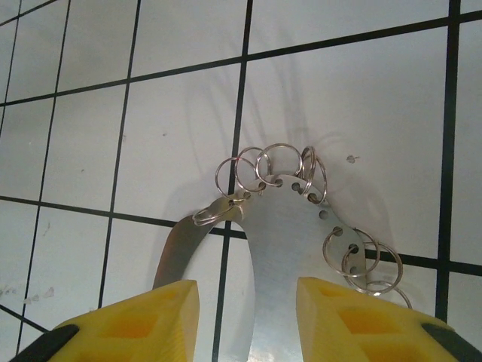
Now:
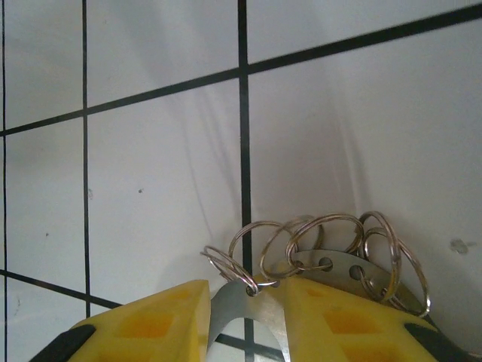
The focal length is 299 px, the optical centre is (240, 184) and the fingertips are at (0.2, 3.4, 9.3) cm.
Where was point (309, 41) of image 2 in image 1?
[284, 44]
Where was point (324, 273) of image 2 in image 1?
[277, 188]
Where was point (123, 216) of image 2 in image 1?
[147, 153]
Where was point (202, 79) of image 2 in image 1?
[216, 62]
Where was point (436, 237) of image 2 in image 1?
[339, 156]
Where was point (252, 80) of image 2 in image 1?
[249, 64]
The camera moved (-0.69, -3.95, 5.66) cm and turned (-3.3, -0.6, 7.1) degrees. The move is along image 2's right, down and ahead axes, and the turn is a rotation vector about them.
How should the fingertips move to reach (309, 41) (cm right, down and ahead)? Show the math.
Same point in image 1: (284, 44)
Lens distortion: small
With the camera's turn undone = (284, 44) rotated by (3.3, 0.6, -7.1) degrees = (269, 17)
Shift in x = 269 - 309 = -40 px
Pixels from centre = 269 - 240 = 29 px
Depth = (focal length * move right - pixels from centre * move ahead) / shift = (299 * (-0.69) - 29 * 5.66) / (-40) = (-206.31 - 164.14) / (-40) = -370.45 / (-40) = 9.3 cm
Right of the camera = (x - centre x) * depth / focal length = (309 - 240) * 9.3 / 299 = 2.1 cm
Down from the camera = (y - centre y) * depth / focal length = (41 - 184) * 9.3 / 299 = -4.4 cm
Offset = (right, down, depth) - fingertips = (2.1, -4.4, 9.3) - (0.2, 3.4, 9.3) = (1.9, -7.8, 0.0) cm
If I closed now, would that point be between the fingertips? no
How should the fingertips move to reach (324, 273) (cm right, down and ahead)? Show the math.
Same point in image 1: (277, 188)
Lens distortion: small
With the camera's turn undone = (277, 188) rotated by (3.3, 0.6, -7.1) degrees = (279, 166)
Shift in y = 166 - 273 = -107 px
Pixels from centre = 166 - 184 = -18 px
Depth = (focal length * move down - pixels from centre * move ahead) / shift = (299 * (-3.95) - (-18) * 5.66) / (-107) = (-1181.05 - (-101.88)) / (-107) = -1079.17 / (-107) = 10.1 cm
Right of the camera = (x - centre x) * depth / focal length = (324 - 240) * 10.1 / 299 = 2.8 cm
Down from the camera = (y - centre y) * depth / focal length = (273 - 184) * 10.1 / 299 = 3.0 cm
Offset = (right, down, depth) - fingertips = (2.8, 3.0, 10.1) - (0.2, 3.4, 9.3) = (2.6, -0.4, 0.8) cm
If I closed now, would that point be between the fingertips? maybe
